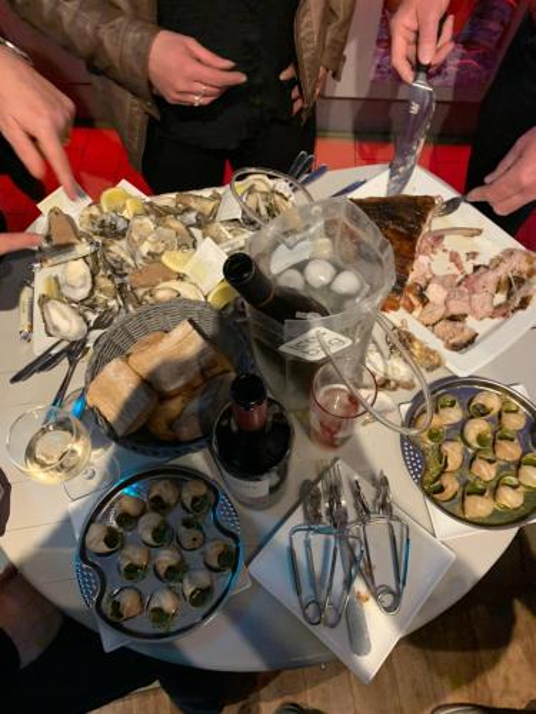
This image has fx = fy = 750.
The real width of the square white plate seen at x=378, y=623 is roughly 8 inches.
In real life, the seafood tray seen at x=142, y=253 is about 15 inches long.
Of the two, the knife seen at x=413, y=126 and the square white plate seen at x=378, y=623, the one nearest the camera is the square white plate.
Based on the photo, the length of the champagne bucket seen at x=328, y=277 is estimated at 9 inches.
